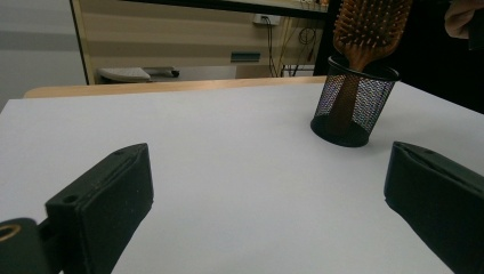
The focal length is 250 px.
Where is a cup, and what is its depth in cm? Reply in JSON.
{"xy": [356, 90], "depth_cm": 29.3}
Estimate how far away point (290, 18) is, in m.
1.549
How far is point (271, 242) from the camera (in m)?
0.189
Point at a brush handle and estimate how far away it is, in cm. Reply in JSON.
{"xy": [338, 123], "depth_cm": 32.0}
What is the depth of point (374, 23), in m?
0.300
